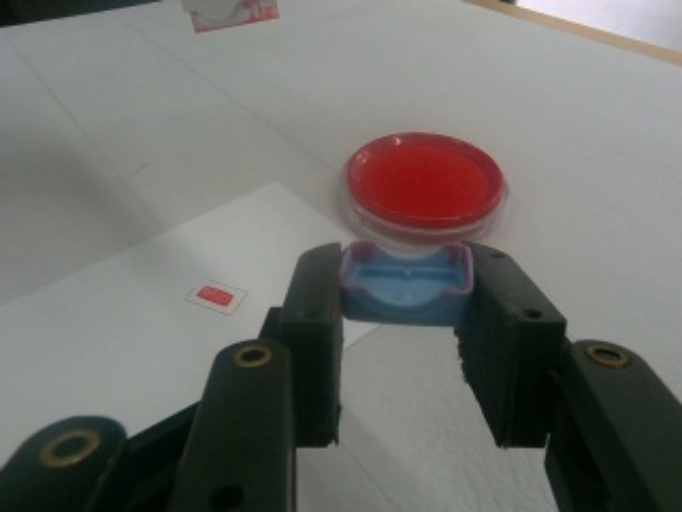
[request] Taking depth into account, what's the distance between pixel (499, 278) and pixel (580, 99)?
[reply] approximately 290 millimeters
[request] How far away from the viewer does pixel (580, 99) sit?
[reply] approximately 310 millimeters
[request] Determine whether pixel (499, 278) is located at a distance greater than 40 millimeters from the camera. (Y/N)
[reply] Y
[request] Determine whether pixel (69, 455) is located at a distance greater than 81 millimeters from the camera. (Y/N)
[reply] N
[request] From this vantage point, how far off is pixel (165, 280)?
[reply] approximately 195 millimeters
